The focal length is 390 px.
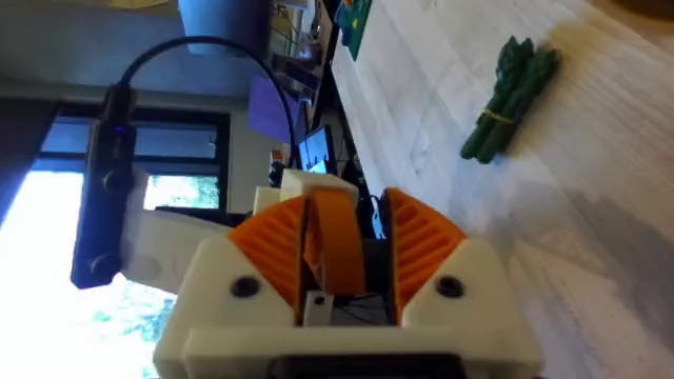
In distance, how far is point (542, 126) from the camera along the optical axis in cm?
26.6

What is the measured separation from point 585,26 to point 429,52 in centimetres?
20.6

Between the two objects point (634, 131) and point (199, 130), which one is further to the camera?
point (199, 130)

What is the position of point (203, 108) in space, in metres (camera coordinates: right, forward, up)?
(-1.185, 3.319, 0.645)

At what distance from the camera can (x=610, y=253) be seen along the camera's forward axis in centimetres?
21.6

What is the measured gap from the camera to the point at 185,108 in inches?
129.83

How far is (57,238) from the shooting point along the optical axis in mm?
2378

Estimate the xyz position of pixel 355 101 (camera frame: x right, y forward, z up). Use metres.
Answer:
(0.025, 0.686, 0.146)

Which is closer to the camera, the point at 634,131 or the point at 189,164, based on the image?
the point at 634,131

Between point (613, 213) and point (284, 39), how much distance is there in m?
2.325

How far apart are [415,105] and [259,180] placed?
9.135 feet

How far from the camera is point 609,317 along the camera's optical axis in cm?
21.5

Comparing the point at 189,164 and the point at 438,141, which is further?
the point at 189,164

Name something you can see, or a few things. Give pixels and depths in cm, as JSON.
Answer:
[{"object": "vegetable", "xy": [514, 98], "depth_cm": 27.3}, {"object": "table", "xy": [590, 170], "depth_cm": 22.9}]

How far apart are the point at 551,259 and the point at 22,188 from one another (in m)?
3.058

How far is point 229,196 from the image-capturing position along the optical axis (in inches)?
118.88

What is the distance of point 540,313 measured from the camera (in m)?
0.263

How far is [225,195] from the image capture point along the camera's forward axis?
3.116 metres
